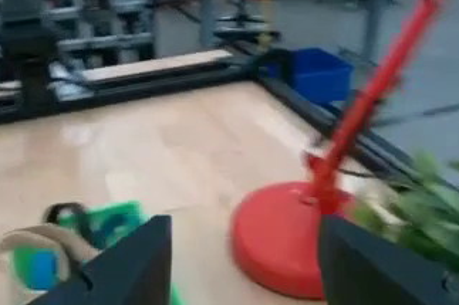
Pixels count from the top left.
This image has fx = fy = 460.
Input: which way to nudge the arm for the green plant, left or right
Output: right
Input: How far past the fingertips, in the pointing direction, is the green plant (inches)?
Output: 5 in
